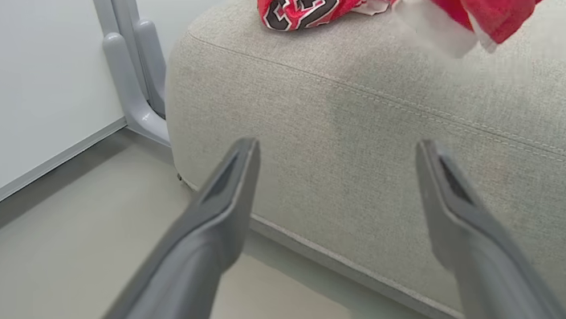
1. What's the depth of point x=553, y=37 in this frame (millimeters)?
Looks like 402 millimeters.
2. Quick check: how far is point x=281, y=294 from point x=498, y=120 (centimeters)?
It comes to 41.2 centimeters.
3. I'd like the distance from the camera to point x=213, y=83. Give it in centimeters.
Depth: 48.1 centimeters.
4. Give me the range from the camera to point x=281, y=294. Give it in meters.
Estimated at 0.599 meters.
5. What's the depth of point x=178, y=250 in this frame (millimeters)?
Roughly 73 millimeters.
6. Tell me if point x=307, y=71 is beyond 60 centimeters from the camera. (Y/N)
N
